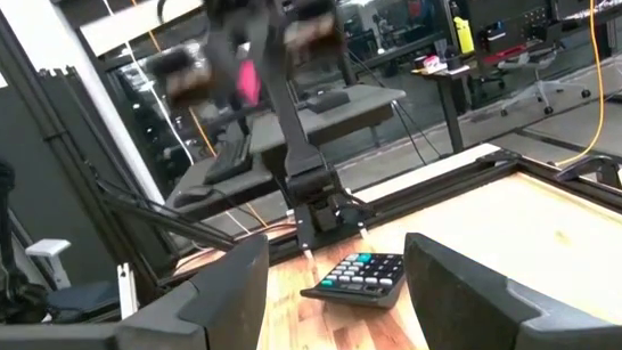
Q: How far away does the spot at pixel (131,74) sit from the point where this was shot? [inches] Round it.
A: 127in
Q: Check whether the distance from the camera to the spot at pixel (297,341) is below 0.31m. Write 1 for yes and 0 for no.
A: 0
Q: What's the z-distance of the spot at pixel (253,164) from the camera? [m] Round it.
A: 1.12m
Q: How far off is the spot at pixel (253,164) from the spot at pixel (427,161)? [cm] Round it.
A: 216cm
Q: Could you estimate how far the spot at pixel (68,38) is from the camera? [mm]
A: 2955mm
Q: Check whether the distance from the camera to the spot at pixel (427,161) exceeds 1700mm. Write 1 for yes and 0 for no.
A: 1
